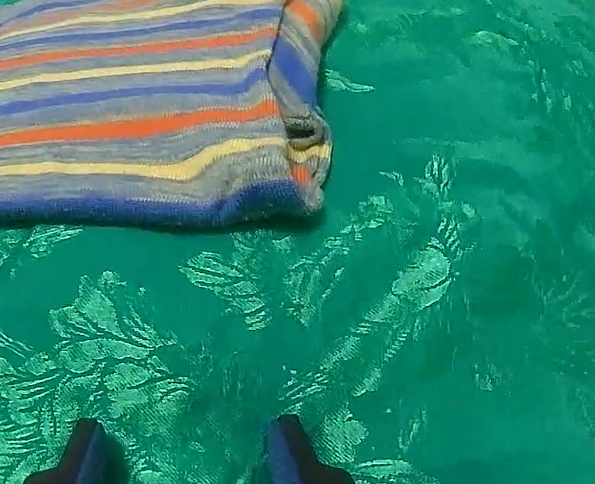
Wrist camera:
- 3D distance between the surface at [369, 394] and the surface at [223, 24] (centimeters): 22.2
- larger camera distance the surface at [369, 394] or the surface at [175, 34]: surface at [175, 34]
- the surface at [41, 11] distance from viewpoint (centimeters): 30.2
